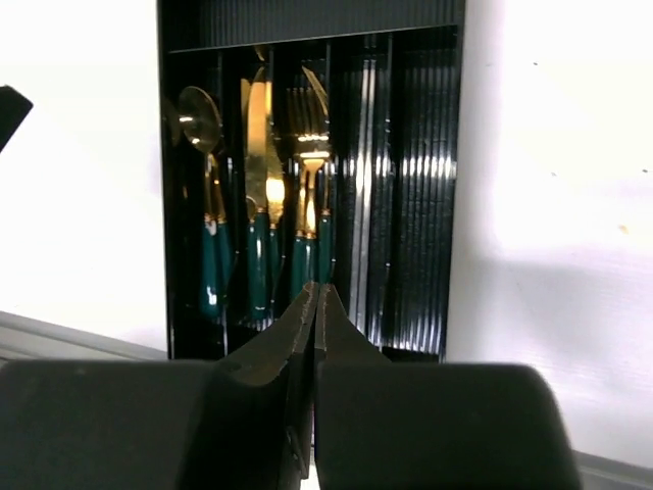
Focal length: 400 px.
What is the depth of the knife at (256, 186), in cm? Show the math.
Actual size ≈ 19.6 cm
Edge pixels: (256, 320), (257, 71)
Size in the image = √((257 - 256)² + (320 - 71)²) = 249 px
Distance = focal length · actual size / size in the image = 400 · 19.6 / 249 = 31.5 cm
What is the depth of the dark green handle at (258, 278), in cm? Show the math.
Actual size ≈ 8.6 cm
Edge pixels: (258, 213), (258, 319)
Size in the image = 319 - 213 = 106 px
Distance = focal length · actual size / size in the image = 400 · 8.6 / 106 = 32.5 cm
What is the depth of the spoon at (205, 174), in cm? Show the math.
Actual size ≈ 17.7 cm
Edge pixels: (196, 87), (221, 309)
Size in the image = √((221 - 196)² + (309 - 87)²) = 223 px
Distance = focal length · actual size / size in the image = 400 · 17.7 / 223 = 31.7 cm
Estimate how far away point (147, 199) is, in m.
0.378
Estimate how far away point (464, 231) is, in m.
0.293
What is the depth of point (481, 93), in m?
0.278
